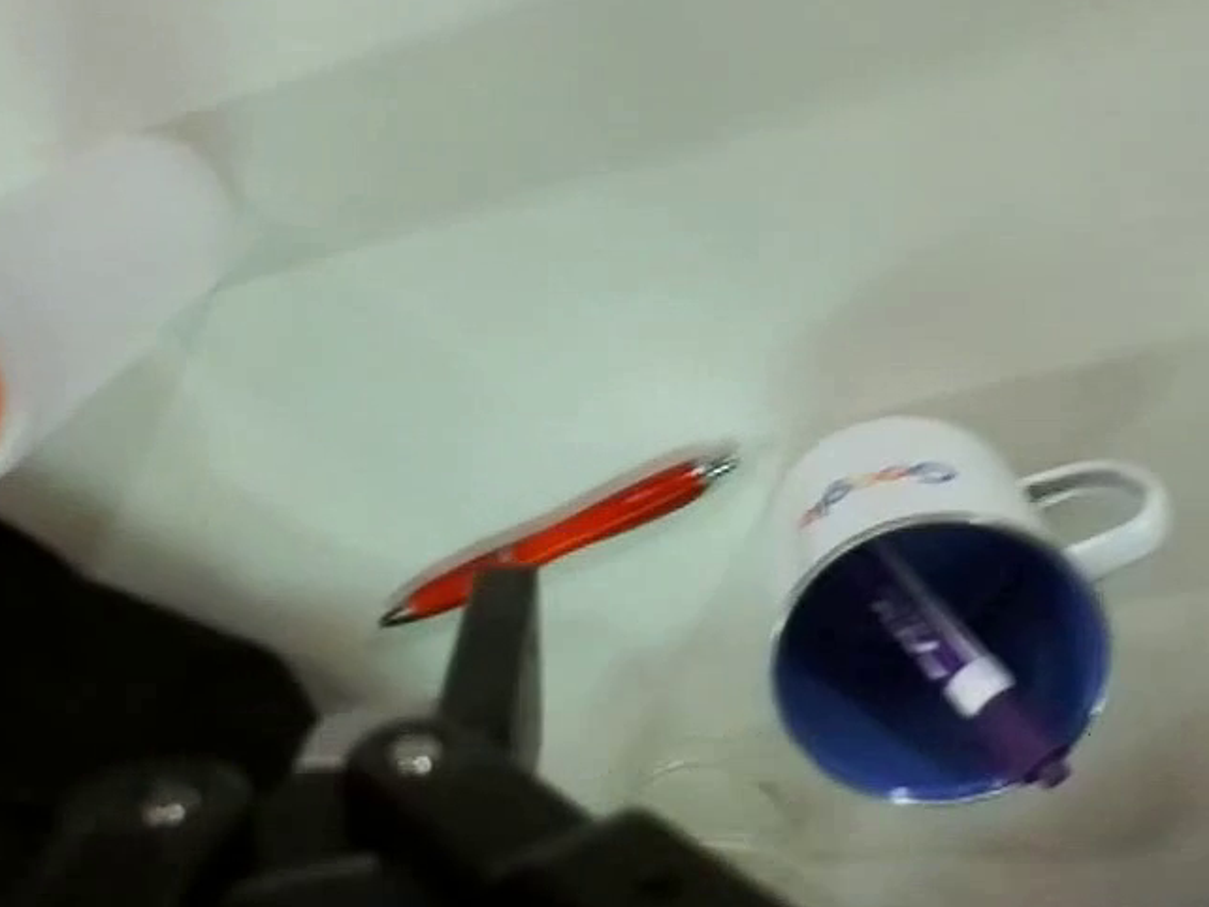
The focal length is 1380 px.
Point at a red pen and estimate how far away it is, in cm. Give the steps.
Position in the image: (643, 497)
Edges: (382, 613), (734, 455)
Size in the image = √((734 - 382)² + (613 - 455)²) = 386 px
Real size ≈ 13.7 cm
Depth = focal length × real size / size in the image = 1380 × 13.7 / 386 = 49.0 cm
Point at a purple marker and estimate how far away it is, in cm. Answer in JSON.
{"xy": [961, 667], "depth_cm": 40.9}
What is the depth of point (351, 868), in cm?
11.2
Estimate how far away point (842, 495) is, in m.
0.41
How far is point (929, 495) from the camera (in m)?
0.39
